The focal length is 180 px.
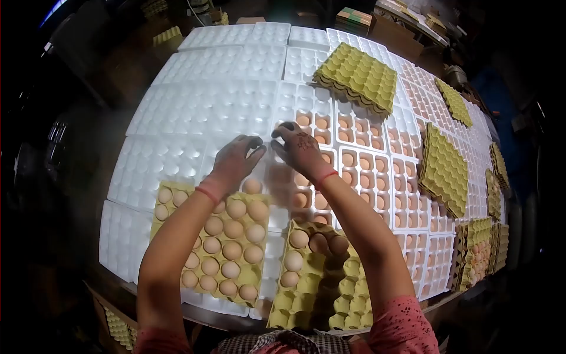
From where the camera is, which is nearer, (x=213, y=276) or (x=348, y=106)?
(x=213, y=276)

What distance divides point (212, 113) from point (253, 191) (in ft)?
0.99

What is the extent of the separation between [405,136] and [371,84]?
0.765ft

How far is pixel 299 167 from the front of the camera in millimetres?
344

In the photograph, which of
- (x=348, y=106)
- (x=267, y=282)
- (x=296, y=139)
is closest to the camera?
(x=296, y=139)

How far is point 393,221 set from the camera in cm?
43.8

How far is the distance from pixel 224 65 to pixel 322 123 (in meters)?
0.46

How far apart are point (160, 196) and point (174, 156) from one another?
137mm

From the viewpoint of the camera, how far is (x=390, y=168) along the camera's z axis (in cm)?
48.7

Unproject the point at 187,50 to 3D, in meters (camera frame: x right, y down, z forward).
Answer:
(-0.436, -0.617, 0.666)

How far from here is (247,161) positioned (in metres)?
0.34

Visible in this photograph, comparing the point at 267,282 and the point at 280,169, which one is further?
the point at 280,169

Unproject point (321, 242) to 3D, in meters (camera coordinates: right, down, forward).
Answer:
(0.103, 0.152, 0.371)

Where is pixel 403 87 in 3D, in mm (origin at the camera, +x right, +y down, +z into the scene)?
(610, -413, 623)

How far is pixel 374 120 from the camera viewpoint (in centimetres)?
54.8

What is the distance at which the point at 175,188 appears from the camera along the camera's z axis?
1.354 ft

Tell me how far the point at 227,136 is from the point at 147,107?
39.6 cm

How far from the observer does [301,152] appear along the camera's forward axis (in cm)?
34.5

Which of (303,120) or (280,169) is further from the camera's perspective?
(303,120)

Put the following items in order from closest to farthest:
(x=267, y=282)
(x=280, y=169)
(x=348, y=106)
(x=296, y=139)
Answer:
(x=296, y=139), (x=267, y=282), (x=280, y=169), (x=348, y=106)

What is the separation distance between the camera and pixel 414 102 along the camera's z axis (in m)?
0.61

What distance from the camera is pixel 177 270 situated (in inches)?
9.27

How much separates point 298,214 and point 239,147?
21.8 cm
